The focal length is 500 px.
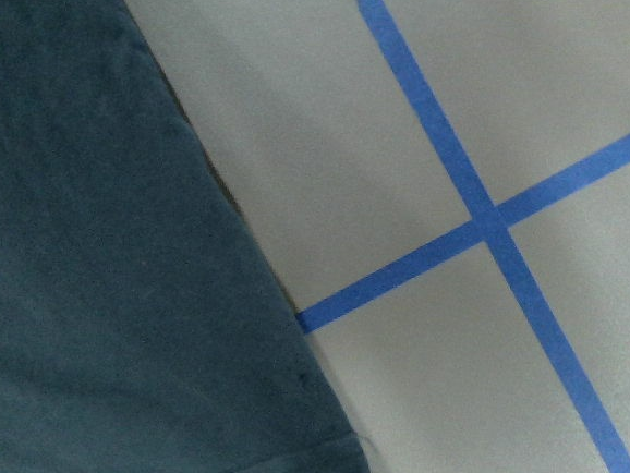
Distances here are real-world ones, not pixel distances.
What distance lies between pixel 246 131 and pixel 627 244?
0.526 feet

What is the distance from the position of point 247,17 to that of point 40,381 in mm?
178

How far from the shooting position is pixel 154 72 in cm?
21.1

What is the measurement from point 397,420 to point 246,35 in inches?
6.82

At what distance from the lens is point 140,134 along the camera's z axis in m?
0.211

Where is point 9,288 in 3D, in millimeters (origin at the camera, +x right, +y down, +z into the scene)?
(-132, 22, 219)

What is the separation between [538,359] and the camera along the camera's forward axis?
0.671ft

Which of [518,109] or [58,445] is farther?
[58,445]

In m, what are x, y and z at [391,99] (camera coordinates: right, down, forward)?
(0.031, -0.056, 0.204)

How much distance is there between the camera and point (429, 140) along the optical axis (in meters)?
0.203

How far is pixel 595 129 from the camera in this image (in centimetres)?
19.6

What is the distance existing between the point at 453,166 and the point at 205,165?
4.03 inches

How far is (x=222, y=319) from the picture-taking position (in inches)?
8.20

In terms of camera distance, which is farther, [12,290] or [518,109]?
[12,290]

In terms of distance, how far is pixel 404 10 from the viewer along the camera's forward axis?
20.1 cm

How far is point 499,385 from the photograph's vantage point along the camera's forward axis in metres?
0.207

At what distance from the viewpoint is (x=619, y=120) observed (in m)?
0.194

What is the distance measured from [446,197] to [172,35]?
13.3 cm

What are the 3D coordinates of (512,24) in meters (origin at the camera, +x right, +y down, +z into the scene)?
(0.078, -0.083, 0.196)

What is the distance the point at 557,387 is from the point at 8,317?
0.767ft
